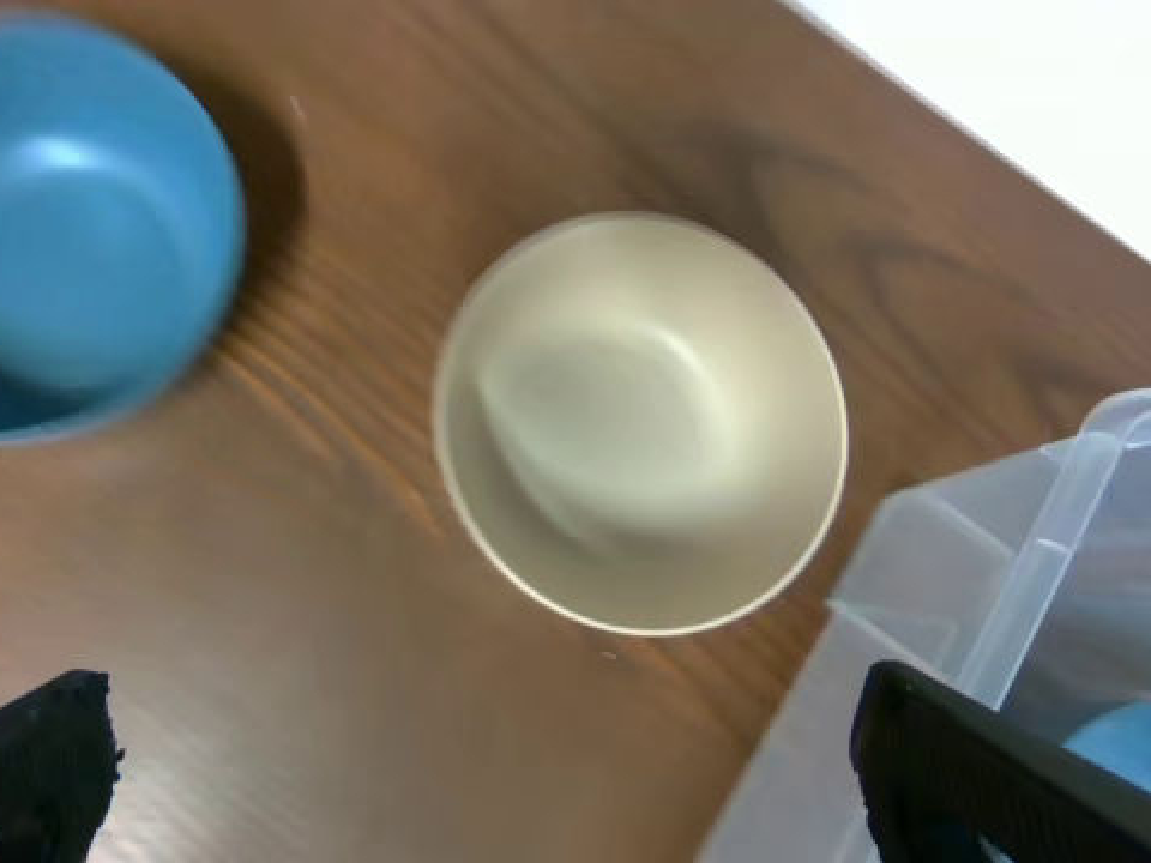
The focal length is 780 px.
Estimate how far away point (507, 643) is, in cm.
34.5
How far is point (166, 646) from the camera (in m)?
0.327
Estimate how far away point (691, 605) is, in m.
0.311
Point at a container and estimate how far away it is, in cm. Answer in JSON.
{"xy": [1034, 578], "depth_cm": 24.4}
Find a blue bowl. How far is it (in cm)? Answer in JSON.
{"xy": [8, 231], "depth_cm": 34.5}
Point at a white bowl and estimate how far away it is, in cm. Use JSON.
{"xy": [641, 418], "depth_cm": 37.0}
